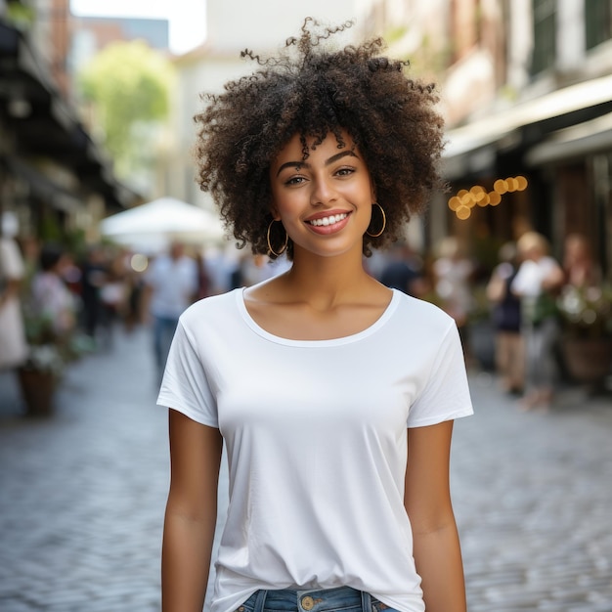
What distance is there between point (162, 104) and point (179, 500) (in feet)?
218

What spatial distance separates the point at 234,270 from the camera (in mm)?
20047

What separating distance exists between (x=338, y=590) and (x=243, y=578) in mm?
172

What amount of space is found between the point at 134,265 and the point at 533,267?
36225 millimetres

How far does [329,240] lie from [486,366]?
13.5 meters

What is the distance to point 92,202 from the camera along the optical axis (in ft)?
175

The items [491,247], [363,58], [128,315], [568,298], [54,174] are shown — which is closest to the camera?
[363,58]

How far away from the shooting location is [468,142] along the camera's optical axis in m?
17.0

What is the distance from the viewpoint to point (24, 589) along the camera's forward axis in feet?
18.1

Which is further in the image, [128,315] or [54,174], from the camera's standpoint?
[54,174]

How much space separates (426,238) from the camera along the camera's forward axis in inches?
1234

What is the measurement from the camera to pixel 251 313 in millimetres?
2357

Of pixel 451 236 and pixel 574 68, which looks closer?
pixel 574 68

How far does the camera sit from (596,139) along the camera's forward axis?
12188 millimetres

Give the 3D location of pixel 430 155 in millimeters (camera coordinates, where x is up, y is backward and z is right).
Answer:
(318, -2619, 264)

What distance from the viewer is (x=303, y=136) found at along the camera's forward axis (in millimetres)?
2328

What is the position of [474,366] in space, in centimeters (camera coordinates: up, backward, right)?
(-79, -1633, 223)

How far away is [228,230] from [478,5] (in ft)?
73.4

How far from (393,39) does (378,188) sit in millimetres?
21009

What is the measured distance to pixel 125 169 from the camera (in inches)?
2852

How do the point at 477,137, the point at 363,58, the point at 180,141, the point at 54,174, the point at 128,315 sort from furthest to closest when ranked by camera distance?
the point at 180,141 > the point at 54,174 > the point at 128,315 > the point at 477,137 > the point at 363,58

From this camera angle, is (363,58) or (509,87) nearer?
(363,58)

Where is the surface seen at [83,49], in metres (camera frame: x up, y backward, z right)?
(16.19, -78.00, -14.03)
